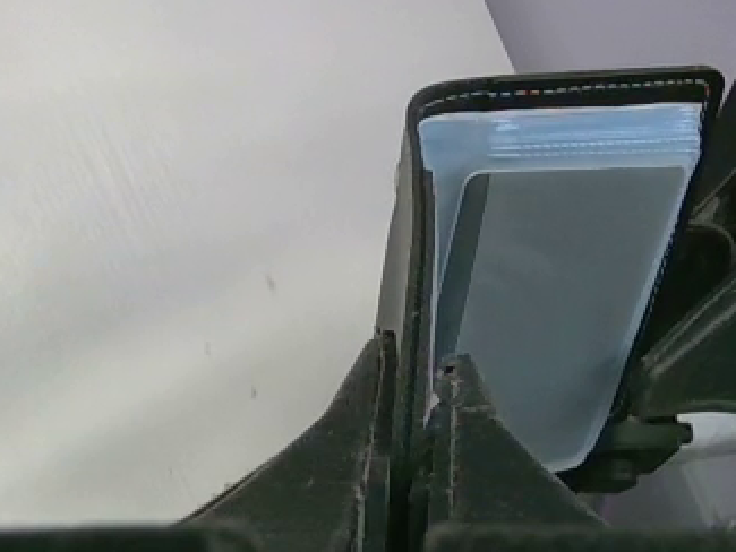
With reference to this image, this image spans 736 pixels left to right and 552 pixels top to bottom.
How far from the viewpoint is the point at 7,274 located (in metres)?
0.415

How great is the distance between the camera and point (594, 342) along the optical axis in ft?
0.656

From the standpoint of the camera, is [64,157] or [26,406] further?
[64,157]

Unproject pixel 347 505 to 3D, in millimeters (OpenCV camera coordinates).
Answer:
(-2, 21, 83)

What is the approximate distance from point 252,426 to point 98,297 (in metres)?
0.107

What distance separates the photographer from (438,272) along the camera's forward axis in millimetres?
176

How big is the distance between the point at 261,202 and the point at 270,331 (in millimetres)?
79

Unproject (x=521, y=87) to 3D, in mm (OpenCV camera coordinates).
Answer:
(29, -36, 165)

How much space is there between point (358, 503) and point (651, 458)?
18.80 inches

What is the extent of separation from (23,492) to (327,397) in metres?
0.186

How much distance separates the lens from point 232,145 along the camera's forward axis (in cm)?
53.3

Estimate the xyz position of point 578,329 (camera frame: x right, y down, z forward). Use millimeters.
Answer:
(48, 12, 196)

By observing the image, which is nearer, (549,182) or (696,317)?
(549,182)

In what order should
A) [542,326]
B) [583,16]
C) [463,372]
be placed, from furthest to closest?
[583,16] → [542,326] → [463,372]

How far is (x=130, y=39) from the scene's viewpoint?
501 millimetres

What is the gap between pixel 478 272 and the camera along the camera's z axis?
0.180 meters

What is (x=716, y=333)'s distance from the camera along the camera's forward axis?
0.212 metres

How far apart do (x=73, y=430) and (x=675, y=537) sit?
41.4 cm

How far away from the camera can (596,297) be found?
0.628ft

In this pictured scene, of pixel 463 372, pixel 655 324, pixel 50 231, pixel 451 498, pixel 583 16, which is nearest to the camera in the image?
pixel 451 498

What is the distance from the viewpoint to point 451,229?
0.171 meters

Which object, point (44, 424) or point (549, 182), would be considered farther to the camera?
point (44, 424)

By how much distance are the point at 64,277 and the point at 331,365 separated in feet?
0.558
